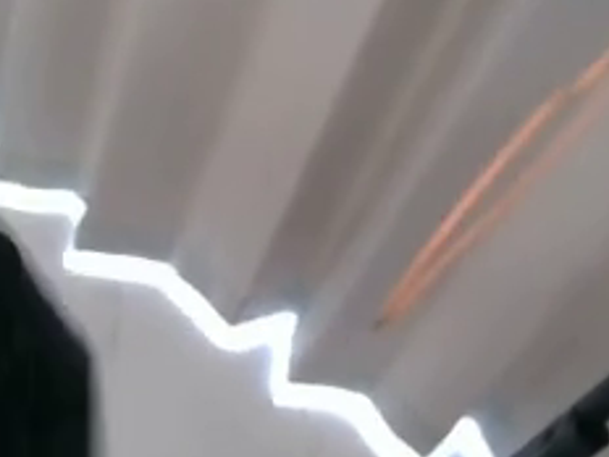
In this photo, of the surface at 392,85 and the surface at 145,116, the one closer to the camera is the surface at 392,85.
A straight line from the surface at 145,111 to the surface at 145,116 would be 7 millimetres long.
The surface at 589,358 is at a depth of 1106 millimetres.
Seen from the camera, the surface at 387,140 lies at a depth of 1048 millimetres.
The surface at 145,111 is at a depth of 1167 millimetres.
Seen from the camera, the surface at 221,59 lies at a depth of 1073 millimetres.
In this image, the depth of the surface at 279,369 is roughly 1345 millimetres.
